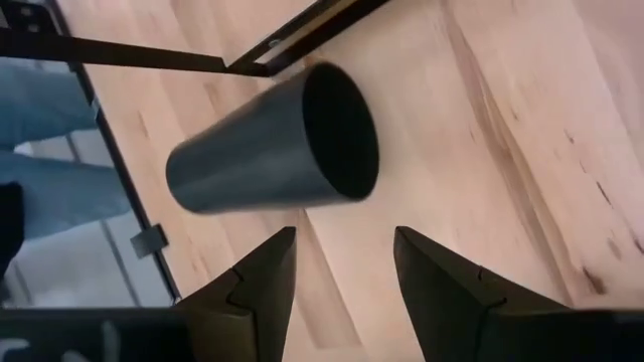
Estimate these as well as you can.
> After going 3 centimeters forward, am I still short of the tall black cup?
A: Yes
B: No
A
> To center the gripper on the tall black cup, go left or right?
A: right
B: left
B
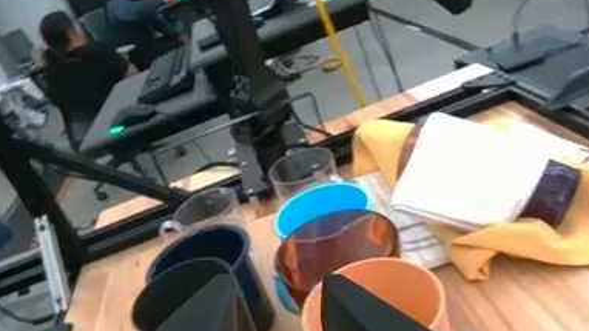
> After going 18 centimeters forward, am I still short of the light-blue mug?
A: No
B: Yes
B
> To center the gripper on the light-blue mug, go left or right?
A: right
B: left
A
